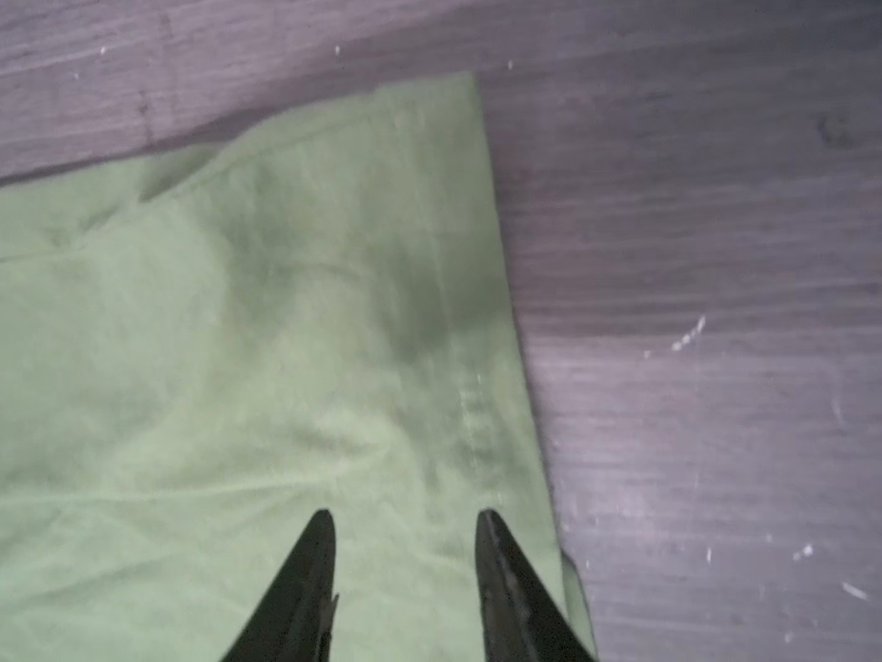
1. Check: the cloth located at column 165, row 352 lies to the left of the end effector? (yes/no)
Yes.
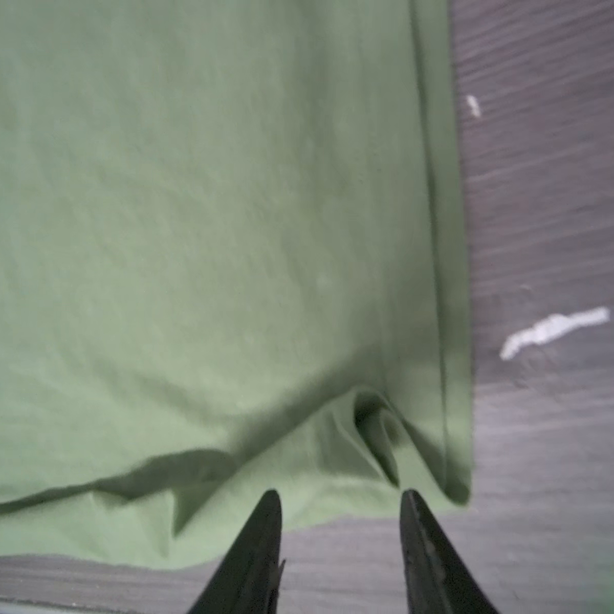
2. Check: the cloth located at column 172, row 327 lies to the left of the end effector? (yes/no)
Yes.
